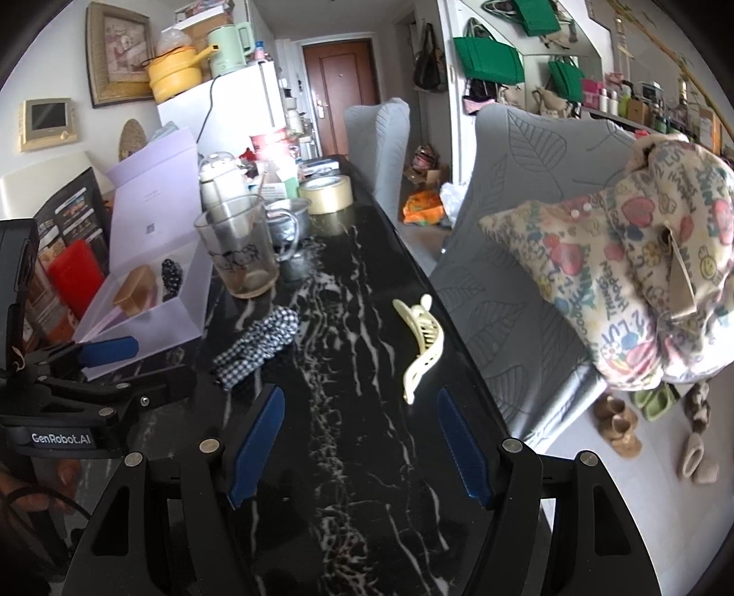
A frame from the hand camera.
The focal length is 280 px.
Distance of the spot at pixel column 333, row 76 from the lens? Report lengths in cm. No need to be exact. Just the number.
272
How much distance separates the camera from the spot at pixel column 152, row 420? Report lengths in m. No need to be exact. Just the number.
0.21
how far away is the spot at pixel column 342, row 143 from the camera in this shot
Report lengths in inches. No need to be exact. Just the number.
133
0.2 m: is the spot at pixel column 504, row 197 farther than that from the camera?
yep
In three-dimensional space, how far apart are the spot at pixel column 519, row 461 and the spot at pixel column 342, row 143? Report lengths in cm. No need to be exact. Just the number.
409
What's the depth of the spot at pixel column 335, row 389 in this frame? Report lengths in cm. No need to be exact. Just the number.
22
